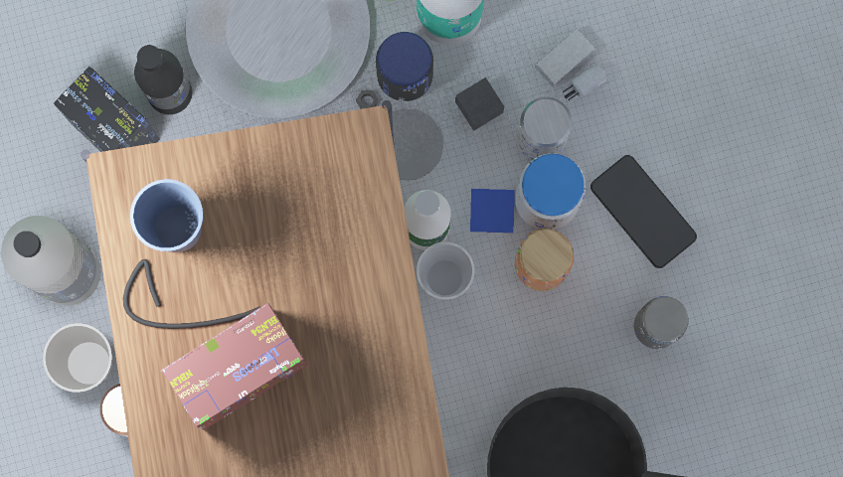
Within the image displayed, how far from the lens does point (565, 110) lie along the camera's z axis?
284.2 cm

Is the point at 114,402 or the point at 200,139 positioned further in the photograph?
the point at 114,402

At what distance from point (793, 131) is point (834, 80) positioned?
0.088 m

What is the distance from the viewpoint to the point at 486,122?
2.960 meters

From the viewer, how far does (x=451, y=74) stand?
2.972m

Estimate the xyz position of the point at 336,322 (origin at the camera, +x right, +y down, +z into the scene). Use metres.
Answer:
(-0.087, 0.086, 2.288)

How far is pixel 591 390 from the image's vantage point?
2920 millimetres

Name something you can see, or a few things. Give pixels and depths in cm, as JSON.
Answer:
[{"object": "bottle", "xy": [162, 79], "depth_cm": 279.9}, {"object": "cup", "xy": [78, 358], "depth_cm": 292.0}]

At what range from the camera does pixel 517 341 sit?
2928 millimetres

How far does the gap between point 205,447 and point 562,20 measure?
96.1 centimetres

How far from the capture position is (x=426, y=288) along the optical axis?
112.69 inches

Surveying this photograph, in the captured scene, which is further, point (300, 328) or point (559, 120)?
point (559, 120)

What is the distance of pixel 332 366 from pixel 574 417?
70.0 cm

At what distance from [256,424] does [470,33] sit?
0.851 metres

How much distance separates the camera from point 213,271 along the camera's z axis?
2.295 meters

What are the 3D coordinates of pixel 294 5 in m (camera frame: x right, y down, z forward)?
(-0.169, -0.311, 2.979)

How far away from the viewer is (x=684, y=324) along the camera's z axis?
2820 mm

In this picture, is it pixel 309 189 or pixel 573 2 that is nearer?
pixel 309 189
